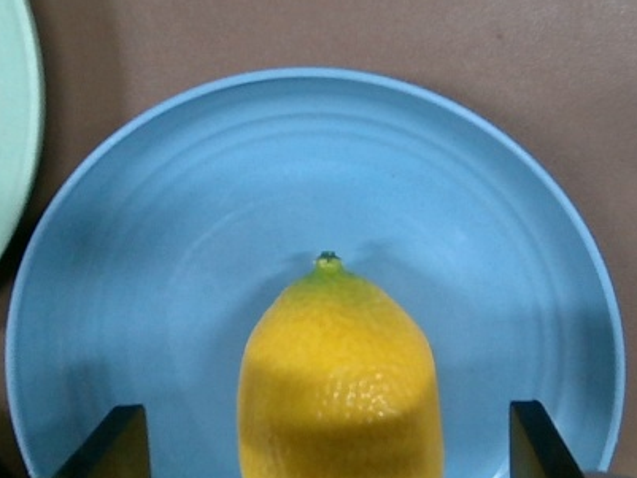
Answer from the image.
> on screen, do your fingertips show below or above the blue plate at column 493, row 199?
below
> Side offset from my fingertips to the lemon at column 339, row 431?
right 0.3 cm
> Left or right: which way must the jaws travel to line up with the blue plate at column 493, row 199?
right
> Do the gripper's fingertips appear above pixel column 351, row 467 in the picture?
yes
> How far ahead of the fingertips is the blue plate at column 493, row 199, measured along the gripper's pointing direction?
3.8 cm
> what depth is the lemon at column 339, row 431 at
15.4 cm
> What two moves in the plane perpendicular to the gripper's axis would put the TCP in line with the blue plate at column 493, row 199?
right 5.0 cm, then up 5.2 cm
